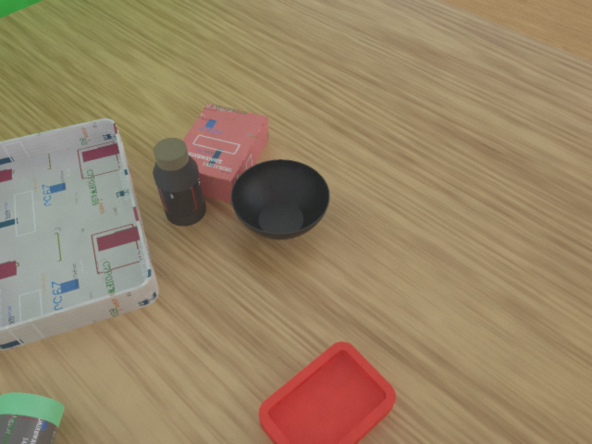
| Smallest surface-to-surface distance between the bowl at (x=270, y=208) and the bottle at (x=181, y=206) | 0.032 metres |
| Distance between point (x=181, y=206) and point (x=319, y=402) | 0.224 metres |
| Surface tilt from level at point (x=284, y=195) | 47 deg |
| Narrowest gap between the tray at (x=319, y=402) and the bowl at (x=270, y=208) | 0.104 metres |
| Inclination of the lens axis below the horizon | 52 deg |
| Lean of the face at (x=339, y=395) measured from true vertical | 90 deg |
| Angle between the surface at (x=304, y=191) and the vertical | 37 deg |
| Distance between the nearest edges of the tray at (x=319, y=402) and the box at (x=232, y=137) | 0.191 metres |
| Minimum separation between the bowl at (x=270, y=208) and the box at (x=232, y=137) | 0.009 metres |
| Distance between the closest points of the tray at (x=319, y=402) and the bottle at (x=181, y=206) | 0.192 metres |
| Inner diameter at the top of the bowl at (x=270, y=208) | 0.093 metres |
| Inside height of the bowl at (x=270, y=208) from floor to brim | 0.038 metres |
